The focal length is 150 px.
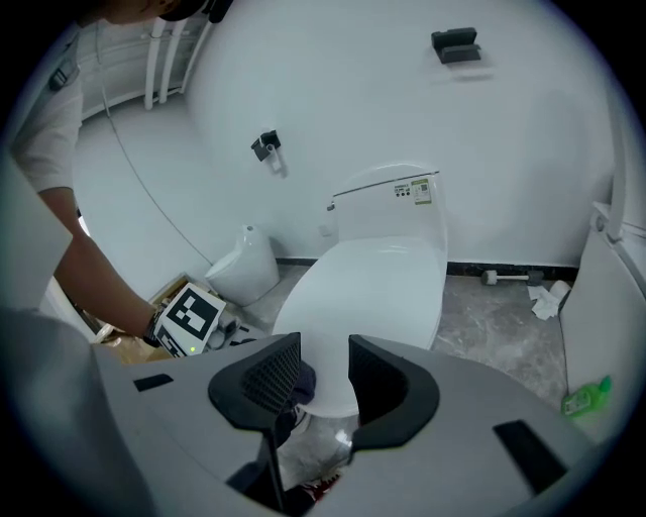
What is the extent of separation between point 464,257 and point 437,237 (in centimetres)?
47.7

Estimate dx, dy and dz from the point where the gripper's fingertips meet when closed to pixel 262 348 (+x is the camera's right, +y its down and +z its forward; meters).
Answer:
(-0.030, -0.001, -0.027)

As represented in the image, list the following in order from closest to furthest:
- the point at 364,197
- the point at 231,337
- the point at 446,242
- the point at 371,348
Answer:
the point at 371,348 < the point at 231,337 < the point at 446,242 < the point at 364,197

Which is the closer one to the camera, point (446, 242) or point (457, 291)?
point (446, 242)

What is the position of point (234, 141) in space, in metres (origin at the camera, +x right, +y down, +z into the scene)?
(-0.767, -1.006, 0.971)

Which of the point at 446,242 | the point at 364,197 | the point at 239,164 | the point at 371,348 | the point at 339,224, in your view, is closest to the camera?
the point at 371,348

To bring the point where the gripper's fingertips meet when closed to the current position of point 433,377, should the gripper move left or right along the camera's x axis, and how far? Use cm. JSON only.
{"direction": "right", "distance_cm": 5.6}

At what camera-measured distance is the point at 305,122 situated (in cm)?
66.0

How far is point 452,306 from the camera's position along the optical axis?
59.1cm

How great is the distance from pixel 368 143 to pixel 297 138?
43.4cm

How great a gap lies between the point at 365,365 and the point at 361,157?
2.706ft

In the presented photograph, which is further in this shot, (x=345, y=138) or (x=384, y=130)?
(x=345, y=138)

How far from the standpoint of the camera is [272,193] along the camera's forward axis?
1128 millimetres

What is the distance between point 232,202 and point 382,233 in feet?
5.64

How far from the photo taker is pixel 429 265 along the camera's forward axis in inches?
11.49

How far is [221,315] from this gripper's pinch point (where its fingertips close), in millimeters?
160

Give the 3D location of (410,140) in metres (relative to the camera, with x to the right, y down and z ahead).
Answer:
(0.357, -0.510, 0.495)

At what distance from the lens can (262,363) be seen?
2.67 inches

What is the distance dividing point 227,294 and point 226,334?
1.16m

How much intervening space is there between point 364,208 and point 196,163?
1.86m

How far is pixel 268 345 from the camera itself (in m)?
0.08

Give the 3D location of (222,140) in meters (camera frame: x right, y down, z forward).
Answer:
(-0.953, -1.112, 1.023)

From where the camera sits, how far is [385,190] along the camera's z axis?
1.433 ft

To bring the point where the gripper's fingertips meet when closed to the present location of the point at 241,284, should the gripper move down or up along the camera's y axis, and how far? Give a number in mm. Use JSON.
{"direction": "down", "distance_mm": 131}

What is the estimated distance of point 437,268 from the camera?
276 millimetres

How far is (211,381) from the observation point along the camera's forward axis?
45mm

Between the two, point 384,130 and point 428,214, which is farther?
point 384,130
